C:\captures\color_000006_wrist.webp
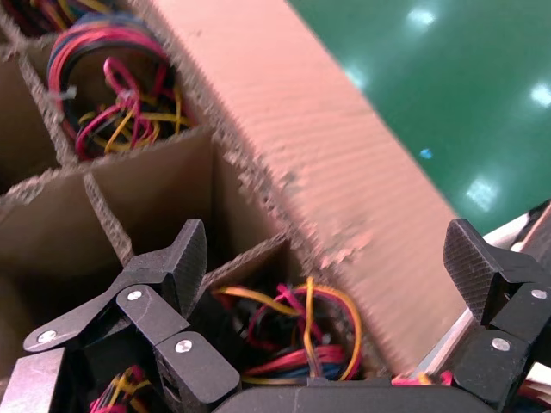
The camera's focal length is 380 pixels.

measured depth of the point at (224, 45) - 24.8cm
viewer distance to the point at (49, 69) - 21.4cm
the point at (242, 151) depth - 20.9cm
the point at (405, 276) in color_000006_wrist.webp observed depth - 19.3cm
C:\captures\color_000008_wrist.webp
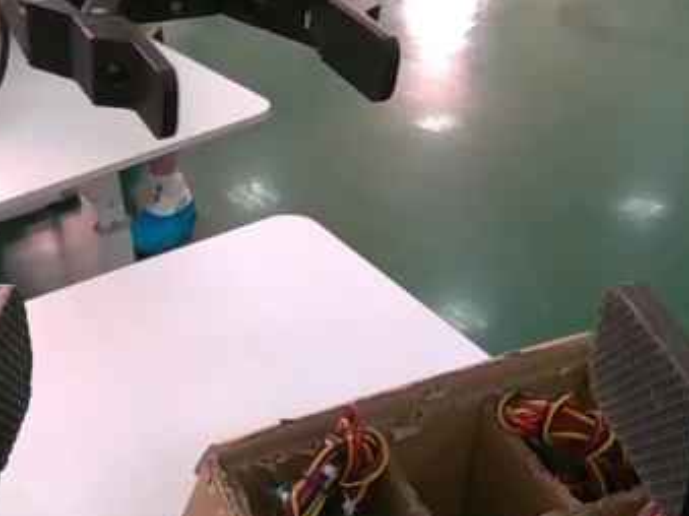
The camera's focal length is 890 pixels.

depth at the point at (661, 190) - 231.5cm
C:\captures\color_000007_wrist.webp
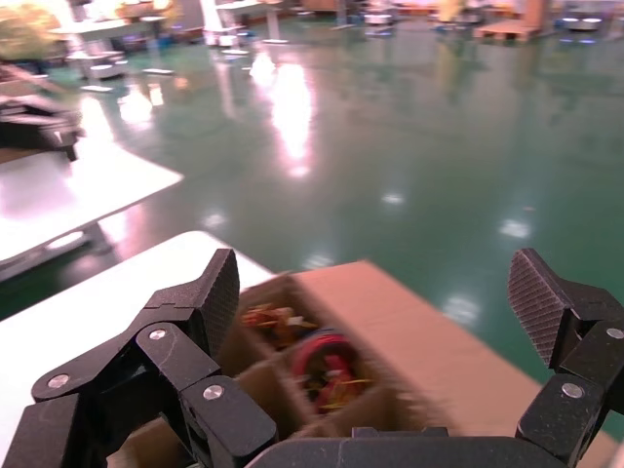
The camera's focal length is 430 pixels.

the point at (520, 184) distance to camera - 232.2cm
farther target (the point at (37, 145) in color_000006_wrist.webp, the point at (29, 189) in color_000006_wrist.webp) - the point at (37, 145) in color_000006_wrist.webp
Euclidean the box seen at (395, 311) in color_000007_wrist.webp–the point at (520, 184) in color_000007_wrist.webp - 213.8cm
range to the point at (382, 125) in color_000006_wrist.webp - 27.3cm
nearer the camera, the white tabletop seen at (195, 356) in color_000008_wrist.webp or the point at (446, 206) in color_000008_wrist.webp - the white tabletop seen at (195, 356) in color_000008_wrist.webp
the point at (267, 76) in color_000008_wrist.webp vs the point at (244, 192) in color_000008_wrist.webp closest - the point at (244, 192) in color_000008_wrist.webp
